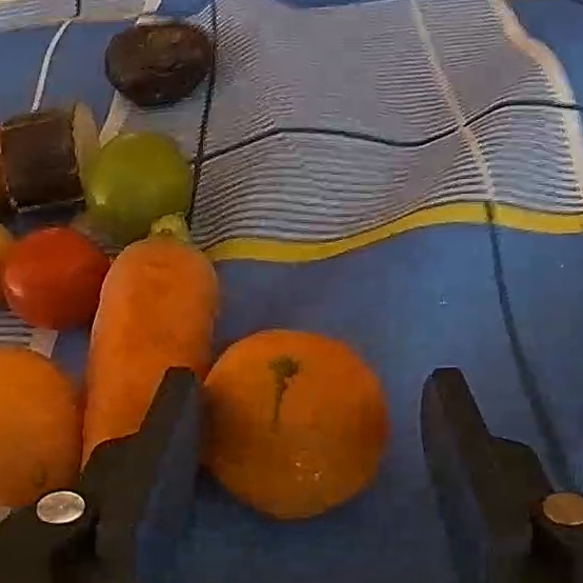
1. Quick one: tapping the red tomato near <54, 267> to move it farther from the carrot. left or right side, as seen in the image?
Right
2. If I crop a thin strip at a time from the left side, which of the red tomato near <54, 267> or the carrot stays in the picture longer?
The carrot
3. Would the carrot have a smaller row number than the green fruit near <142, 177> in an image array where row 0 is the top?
No
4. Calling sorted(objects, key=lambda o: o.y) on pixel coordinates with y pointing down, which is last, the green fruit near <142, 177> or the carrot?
The carrot
